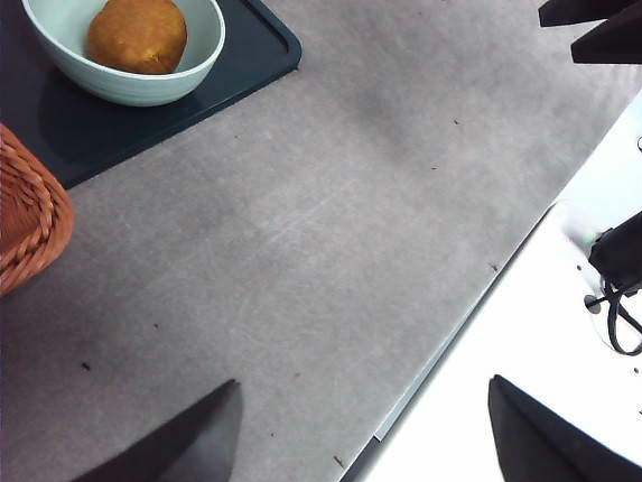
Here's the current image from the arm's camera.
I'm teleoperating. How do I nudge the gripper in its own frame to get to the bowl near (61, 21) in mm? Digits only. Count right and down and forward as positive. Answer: (-209, -108, 278)
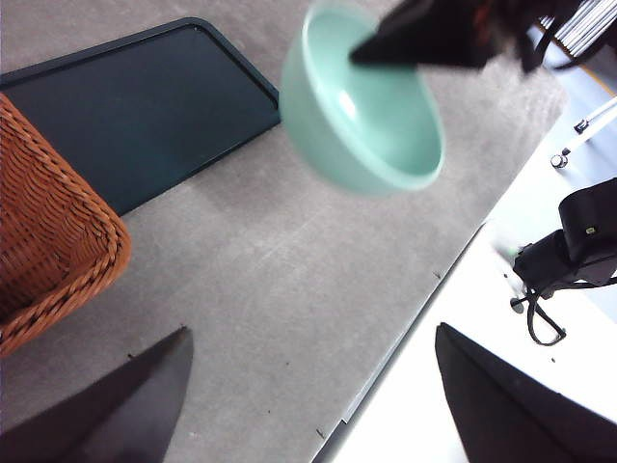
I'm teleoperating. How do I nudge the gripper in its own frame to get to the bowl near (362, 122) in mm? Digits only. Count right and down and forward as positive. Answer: (39, -28, 275)
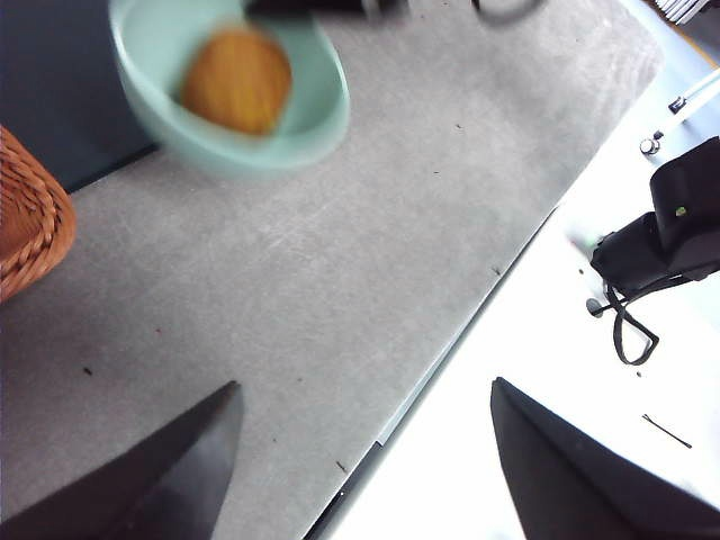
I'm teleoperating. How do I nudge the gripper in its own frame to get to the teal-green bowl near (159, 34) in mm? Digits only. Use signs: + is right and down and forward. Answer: (-117, -94, 206)
